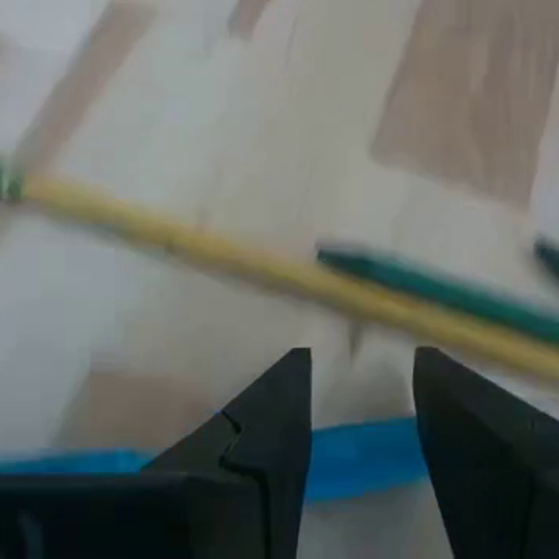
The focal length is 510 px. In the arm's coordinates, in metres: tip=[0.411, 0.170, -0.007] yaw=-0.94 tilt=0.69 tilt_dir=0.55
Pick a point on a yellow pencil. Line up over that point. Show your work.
Yellow pencil: pixel (302, 278)
Going straight down, the gripper lands at: (358, 375)
Offset right in the image ~ -0.013 m
Offset up in the image ~ 0.022 m
Image right, in the arm's axes = (cos(yaw), sin(yaw)) = (cos(-0.94), sin(-0.94)) = (0.590, -0.808)
Image up, in the arm's axes = (-sin(yaw), cos(yaw)) = (0.808, 0.590)
Move = offset right * image right + offset up * image up = -0.013 * (0.590, -0.808) + 0.022 * (0.808, 0.590) = (0.010, 0.023) m
Target = tip + move = (0.411, 0.170) + (0.010, 0.023) = (0.421, 0.193) m
Distance to move = sqrt(0.010**2 + 0.023**2) = 0.025 m
Lined up to begin with (within 0.02 m)? 0.025 >= 0.02, so no
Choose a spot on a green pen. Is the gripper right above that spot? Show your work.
Green pen: pixel (392, 272)
Going straight down, the gripper lands at: (358, 375)
Offset right in the image ~ 0.008 m
Offset up in the image ~ 0.024 m
Image right, in the arm's axes = (cos(yaw), sin(yaw)) = (cos(-0.94), sin(-0.94)) = (0.590, -0.808)
Image up, in the arm's axes = (-sin(yaw), cos(yaw)) = (0.808, 0.590)
Move = offset right * image right + offset up * image up = 0.008 * (0.590, -0.808) + 0.024 * (0.808, 0.590) = (0.024, 0.008) m
Target = tip + move = (0.411, 0.170) + (0.024, 0.008) = (0.435, 0.178) m
Distance to move = sqrt(0.024**2 + 0.008**2) = 0.025 m
Lined up (within 0.02 m)? 0.025 >= 0.02, so no
